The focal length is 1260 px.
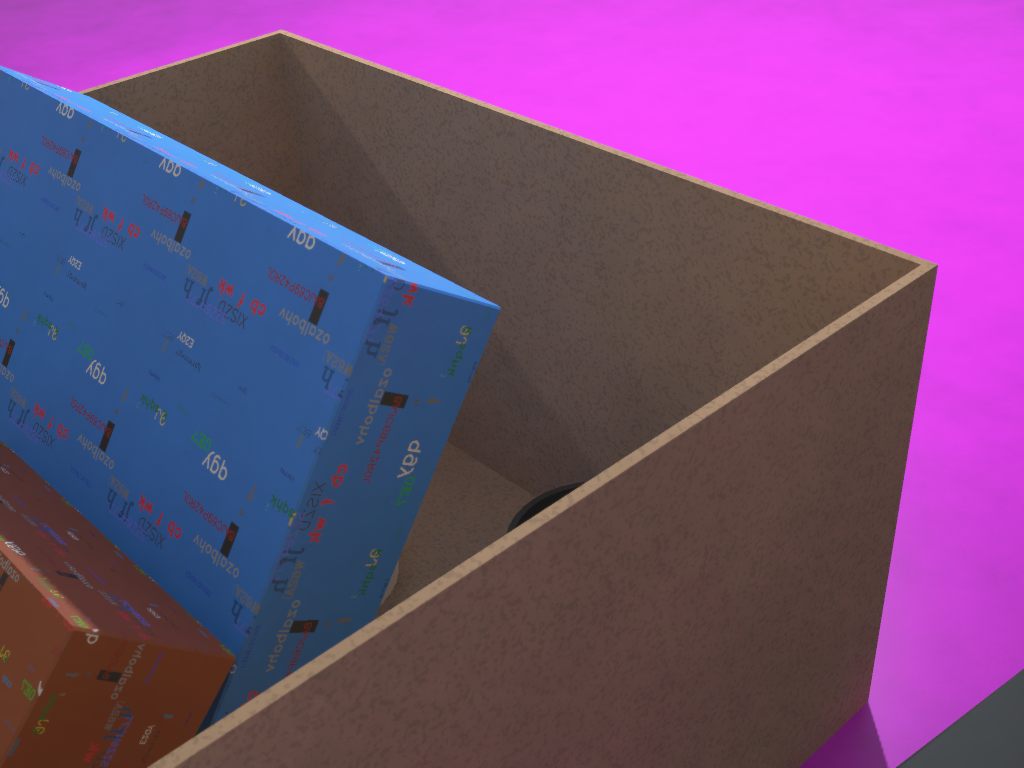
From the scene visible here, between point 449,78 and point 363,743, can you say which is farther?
point 449,78

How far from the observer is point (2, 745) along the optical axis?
343 mm

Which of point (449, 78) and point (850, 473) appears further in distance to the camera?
point (449, 78)

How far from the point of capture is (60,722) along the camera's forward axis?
0.35 m

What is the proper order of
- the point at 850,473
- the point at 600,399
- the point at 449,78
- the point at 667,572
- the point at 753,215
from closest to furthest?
the point at 667,572 → the point at 850,473 → the point at 753,215 → the point at 600,399 → the point at 449,78

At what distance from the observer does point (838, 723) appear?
545mm

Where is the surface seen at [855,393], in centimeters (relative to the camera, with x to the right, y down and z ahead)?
(11.8, 0.3, 43.2)

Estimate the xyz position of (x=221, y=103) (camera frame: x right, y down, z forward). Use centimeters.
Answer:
(-15.5, -15.0, 67.4)

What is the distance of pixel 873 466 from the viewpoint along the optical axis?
466 millimetres

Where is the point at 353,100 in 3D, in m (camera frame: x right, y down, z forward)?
(-0.083, -0.148, 0.657)

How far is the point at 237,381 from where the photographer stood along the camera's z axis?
1.356 ft

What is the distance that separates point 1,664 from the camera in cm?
35.5

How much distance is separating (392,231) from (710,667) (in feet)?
1.09

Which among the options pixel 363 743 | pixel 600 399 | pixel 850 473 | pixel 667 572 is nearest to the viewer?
pixel 363 743

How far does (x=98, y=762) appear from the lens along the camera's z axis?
365mm

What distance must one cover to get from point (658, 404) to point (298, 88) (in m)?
0.28

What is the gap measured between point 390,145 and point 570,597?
35.5cm

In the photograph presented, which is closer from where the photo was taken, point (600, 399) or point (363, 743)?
point (363, 743)

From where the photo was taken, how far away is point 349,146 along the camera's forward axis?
2.224 feet

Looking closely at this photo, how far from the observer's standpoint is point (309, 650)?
1.371 feet

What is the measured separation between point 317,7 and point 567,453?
3.159 feet

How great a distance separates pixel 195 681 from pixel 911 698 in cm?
33.1

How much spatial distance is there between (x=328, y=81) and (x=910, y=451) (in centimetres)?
37.9
